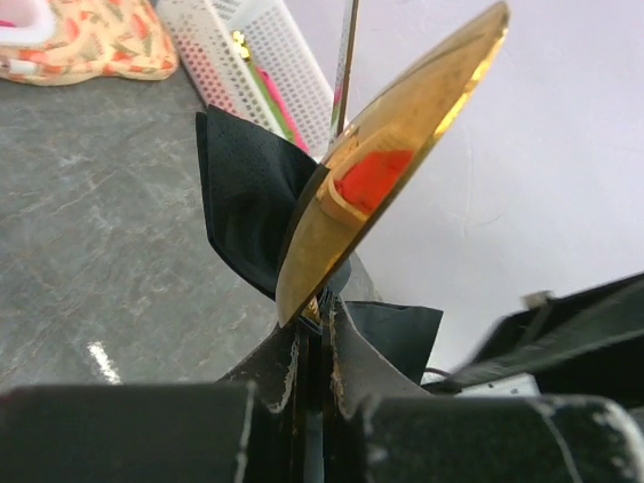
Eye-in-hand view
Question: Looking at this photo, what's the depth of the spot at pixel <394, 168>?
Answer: 87 mm.

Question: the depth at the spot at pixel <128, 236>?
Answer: 446 mm.

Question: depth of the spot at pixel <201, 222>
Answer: 540 mm.

